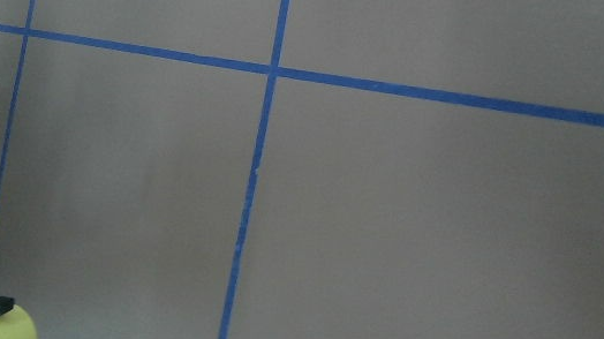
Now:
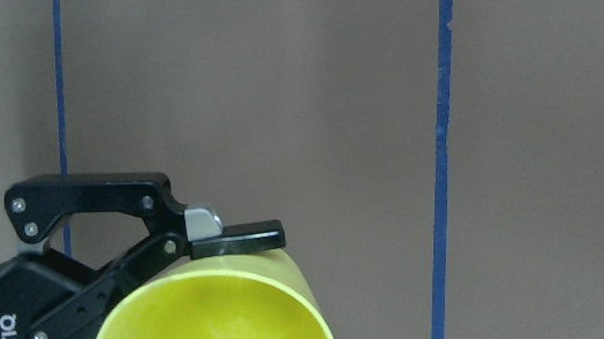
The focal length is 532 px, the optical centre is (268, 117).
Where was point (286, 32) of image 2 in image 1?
[157, 144]
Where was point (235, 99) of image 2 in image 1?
[115, 184]
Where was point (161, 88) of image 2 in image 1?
[71, 161]
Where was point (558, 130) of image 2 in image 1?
[308, 269]
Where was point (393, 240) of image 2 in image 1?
[193, 321]
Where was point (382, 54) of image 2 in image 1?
[212, 179]
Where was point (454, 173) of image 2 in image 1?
[240, 281]
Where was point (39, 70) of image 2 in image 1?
out of view
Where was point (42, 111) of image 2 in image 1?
out of view
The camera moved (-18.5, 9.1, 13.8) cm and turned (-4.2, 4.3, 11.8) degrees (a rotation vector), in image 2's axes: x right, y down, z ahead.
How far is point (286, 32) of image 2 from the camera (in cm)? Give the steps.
In image 1: (157, 144)
Lens distortion: small
Without the rotation = (157, 144) rotated by (4.2, -4.3, -11.8) degrees = (119, 132)
Disparity in x = 119 − 286 = -167 px
Pixels from centre = 119 − 268 = -149 px
Depth = (focal length × move right − pixels from centre × move ahead) ÷ disparity = (532 × (-18.5) − (-149) × 13.8) ÷ (-167) = (-9842 − (-2056.2)) ÷ (-167) = -7785.8 ÷ (-167) = 46.6 cm
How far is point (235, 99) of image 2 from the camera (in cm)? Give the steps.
In image 1: (115, 184)
Lens distortion: small
Without the rotation = (115, 184) rotated by (4.2, -4.3, -11.8) degrees = (86, 180)
Disparity in x = 86 − 235 = -149 px
Pixels from centre = 86 − 268 = -182 px
Depth = (focal length × move right − pixels from centre × move ahead) ÷ disparity = (532 × (-18.5) − (-182) × 13.8) ÷ (-149) = (-9842 − (-2511.6)) ÷ (-149) = -7330.4 ÷ (-149) = 49.2 cm
